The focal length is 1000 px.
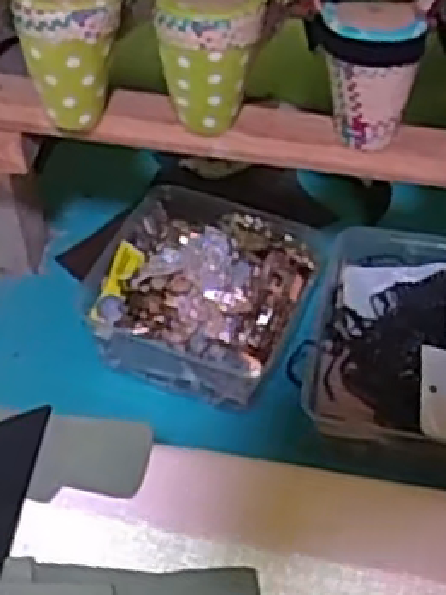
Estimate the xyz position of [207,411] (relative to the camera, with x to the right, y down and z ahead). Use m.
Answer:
(-0.012, 0.090, 0.800)

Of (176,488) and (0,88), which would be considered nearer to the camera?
(176,488)

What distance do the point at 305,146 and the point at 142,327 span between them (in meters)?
0.216

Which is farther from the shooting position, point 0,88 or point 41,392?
point 41,392

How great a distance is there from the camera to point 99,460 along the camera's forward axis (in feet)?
1.938

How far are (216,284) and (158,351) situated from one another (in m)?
0.068

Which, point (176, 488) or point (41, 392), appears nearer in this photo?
point (176, 488)

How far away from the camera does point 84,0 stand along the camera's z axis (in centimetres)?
55.3

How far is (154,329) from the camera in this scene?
759 mm

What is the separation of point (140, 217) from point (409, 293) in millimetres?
229

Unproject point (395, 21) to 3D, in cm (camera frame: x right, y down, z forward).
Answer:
(9.5, -15.3, 55.0)

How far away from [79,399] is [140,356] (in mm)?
71

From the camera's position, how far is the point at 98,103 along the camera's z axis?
61.4 centimetres

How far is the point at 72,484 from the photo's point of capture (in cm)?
57.9

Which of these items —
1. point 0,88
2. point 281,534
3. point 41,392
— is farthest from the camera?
point 41,392

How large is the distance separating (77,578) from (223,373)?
23.4 cm

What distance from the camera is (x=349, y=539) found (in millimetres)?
562

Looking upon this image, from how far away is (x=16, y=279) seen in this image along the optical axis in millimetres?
872

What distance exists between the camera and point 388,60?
0.544 metres

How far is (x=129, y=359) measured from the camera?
0.787 metres

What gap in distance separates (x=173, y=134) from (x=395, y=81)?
0.487 ft

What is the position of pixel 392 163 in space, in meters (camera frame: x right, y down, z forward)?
(0.104, -0.083, 0.613)

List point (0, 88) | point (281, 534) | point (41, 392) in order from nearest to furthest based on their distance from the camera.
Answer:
point (281, 534)
point (0, 88)
point (41, 392)
